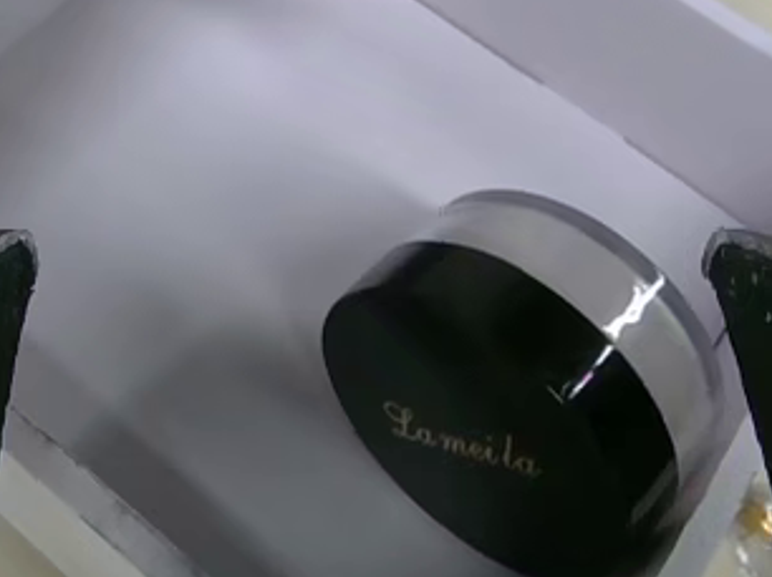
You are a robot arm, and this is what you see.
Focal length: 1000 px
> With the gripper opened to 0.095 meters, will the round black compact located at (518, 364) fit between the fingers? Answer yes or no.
yes
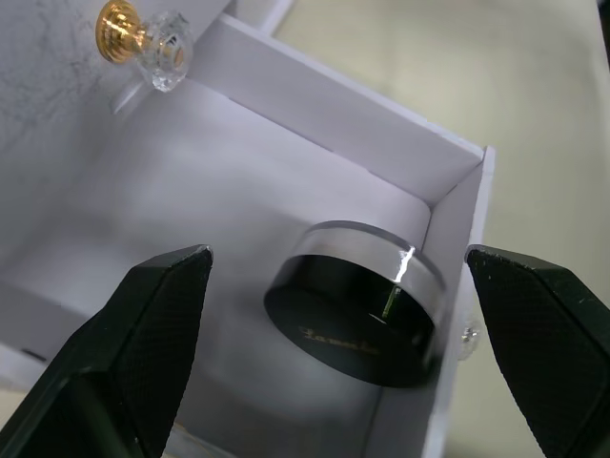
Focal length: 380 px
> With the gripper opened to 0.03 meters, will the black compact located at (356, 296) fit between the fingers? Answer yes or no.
no
